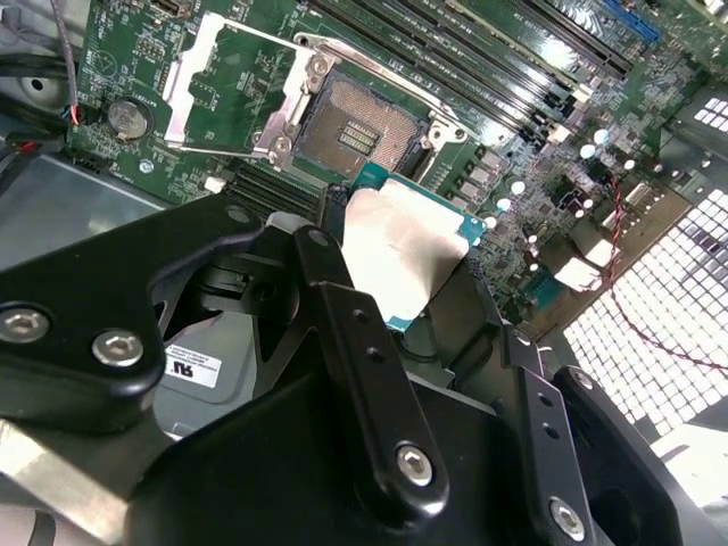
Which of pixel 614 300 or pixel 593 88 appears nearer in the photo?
pixel 593 88

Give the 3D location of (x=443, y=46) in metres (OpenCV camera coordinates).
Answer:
(0.039, -0.109, 0.219)

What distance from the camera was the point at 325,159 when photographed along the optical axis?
0.252 m

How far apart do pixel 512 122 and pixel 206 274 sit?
199 mm

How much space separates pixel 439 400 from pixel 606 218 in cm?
22.0

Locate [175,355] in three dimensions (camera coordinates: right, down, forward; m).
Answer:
(-0.082, 0.038, 0.197)

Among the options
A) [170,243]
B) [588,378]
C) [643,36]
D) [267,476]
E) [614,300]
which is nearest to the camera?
[267,476]

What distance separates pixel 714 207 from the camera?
220 mm

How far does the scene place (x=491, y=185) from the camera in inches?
10.36

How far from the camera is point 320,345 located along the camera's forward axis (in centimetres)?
8.2

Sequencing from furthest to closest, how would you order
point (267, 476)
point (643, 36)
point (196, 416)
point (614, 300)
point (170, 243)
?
1. point (614, 300)
2. point (643, 36)
3. point (196, 416)
4. point (170, 243)
5. point (267, 476)

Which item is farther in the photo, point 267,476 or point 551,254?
point 551,254

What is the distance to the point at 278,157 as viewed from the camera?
9.85 inches

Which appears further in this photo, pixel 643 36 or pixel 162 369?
pixel 643 36

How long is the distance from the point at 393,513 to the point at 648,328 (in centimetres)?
22.0

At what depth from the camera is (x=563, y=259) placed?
266mm

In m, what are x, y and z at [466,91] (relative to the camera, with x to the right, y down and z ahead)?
(0.054, -0.092, 0.232)

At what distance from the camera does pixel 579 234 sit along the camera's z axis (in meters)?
0.270

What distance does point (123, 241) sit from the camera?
7.8 cm

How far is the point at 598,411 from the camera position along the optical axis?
0.102 meters

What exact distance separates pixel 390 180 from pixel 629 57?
17.2cm

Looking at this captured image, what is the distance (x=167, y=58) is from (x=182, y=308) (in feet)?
0.598

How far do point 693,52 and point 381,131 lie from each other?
14.8 centimetres
